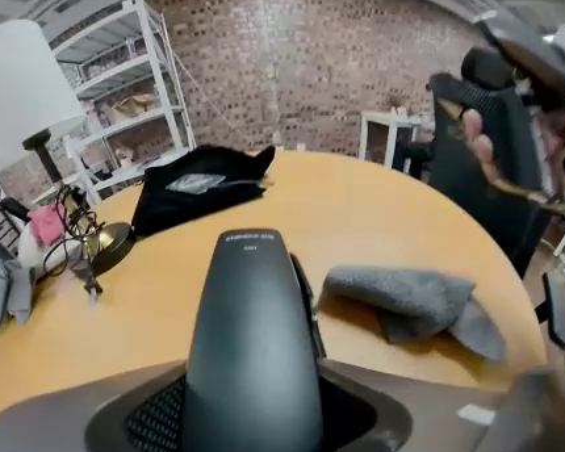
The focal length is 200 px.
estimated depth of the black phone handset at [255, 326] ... 0.095 m
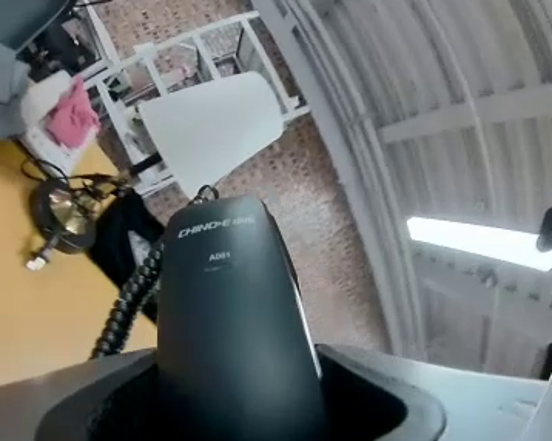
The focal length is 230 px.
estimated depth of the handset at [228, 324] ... 0.083 m
